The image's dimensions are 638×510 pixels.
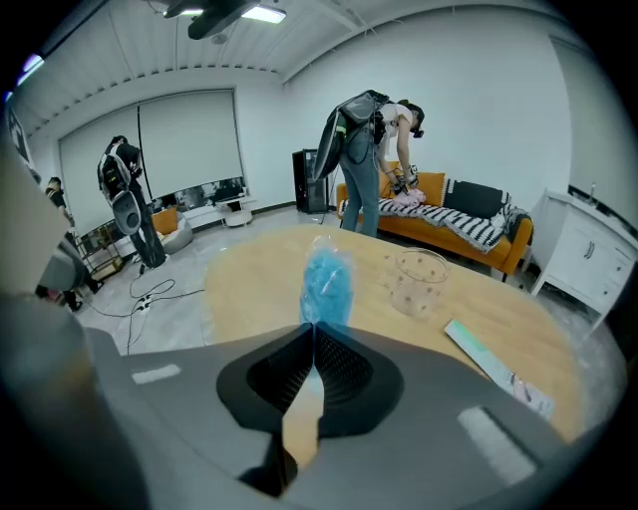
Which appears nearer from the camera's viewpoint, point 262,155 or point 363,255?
point 363,255

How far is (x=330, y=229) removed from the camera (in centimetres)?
58.1

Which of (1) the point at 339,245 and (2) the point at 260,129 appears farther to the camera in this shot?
(2) the point at 260,129

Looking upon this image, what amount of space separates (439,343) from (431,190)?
152.4 centimetres

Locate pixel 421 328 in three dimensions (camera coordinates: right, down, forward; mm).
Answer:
(162, 122, 194)

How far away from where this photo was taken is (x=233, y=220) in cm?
227.7

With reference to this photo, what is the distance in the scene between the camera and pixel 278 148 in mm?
2716

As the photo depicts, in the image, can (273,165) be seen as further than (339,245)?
Yes

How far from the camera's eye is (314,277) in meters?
0.13

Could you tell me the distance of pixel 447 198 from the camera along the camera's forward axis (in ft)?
3.77

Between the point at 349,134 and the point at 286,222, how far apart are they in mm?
1627

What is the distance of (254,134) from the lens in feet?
7.67

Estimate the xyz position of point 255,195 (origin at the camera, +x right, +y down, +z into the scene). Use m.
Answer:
(-1.253, -1.108, 2.846)

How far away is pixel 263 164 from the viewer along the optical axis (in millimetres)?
2687

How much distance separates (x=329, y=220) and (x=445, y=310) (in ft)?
6.76

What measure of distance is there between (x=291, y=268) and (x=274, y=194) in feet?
10.17

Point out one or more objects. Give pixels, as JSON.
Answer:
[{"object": "long flat packet", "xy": [496, 369]}, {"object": "clear cup", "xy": [420, 279]}]

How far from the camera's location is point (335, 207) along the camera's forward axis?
2593 millimetres
